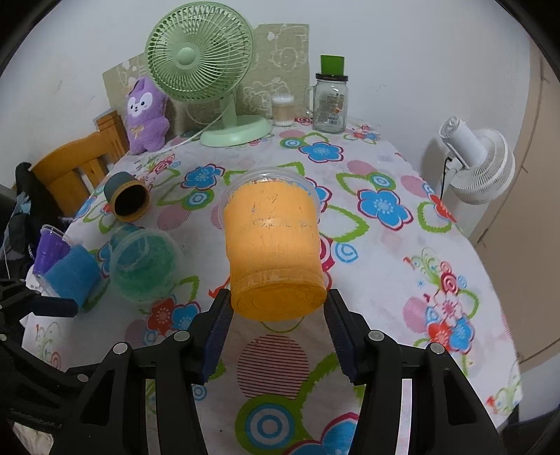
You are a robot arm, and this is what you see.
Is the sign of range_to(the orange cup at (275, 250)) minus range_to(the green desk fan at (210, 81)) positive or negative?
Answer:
negative
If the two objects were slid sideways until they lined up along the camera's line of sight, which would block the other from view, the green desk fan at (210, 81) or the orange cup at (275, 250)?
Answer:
the orange cup
